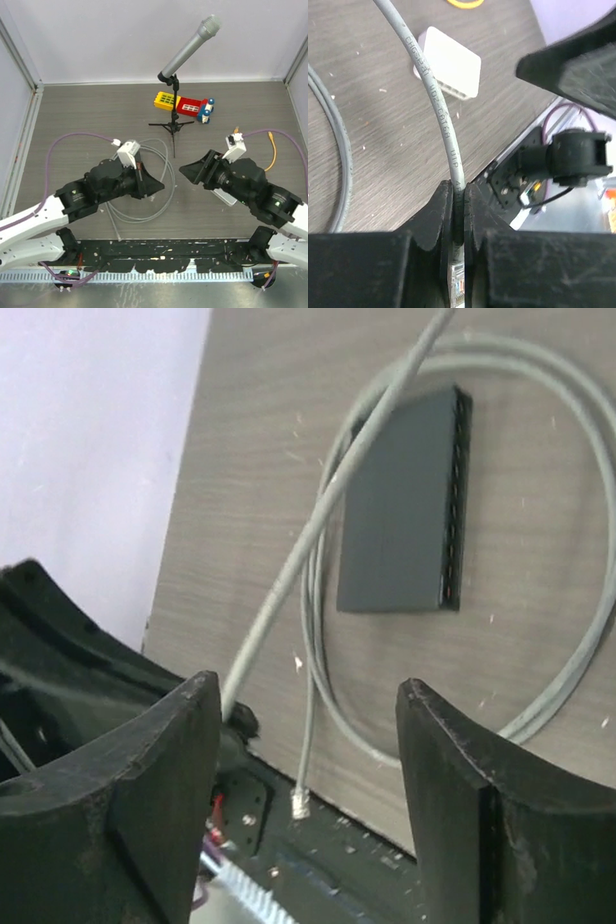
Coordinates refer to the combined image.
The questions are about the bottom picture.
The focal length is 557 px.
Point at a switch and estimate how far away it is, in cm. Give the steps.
Position in the image: (403, 501)
Endpoints: (397, 613), (412, 398)
Apparent size = √((412 - 397)² + (613 - 398)²) = 216 px
Physical size ≈ 16.2 cm
Depth = focal length × physical size / apparent size = 557 × 16.2 / 216 = 41.8 cm
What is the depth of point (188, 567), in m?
0.683
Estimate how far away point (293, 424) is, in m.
0.557
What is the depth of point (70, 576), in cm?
74.5
